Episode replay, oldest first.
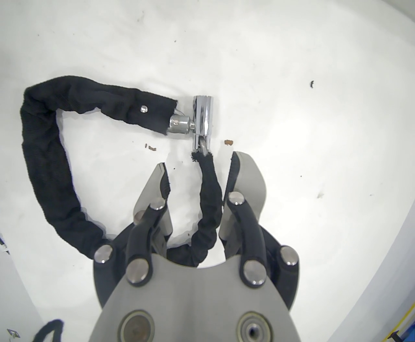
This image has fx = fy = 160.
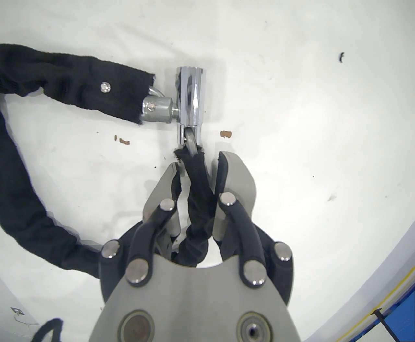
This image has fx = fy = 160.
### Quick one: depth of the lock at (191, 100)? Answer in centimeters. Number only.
9.7

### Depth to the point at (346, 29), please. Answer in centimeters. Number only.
9.4

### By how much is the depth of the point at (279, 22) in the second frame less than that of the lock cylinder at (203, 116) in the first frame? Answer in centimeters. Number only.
4.8

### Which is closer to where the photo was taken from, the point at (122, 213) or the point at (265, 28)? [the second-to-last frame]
point at (265, 28)

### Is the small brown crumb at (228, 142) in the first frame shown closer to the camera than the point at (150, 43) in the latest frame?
No.

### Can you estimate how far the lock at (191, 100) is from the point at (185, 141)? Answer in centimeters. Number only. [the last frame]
2.8

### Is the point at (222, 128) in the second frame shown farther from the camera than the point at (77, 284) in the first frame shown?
No.

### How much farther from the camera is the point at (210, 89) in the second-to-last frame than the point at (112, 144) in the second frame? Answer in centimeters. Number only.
2.5

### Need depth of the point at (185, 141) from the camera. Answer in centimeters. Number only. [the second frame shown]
10.9

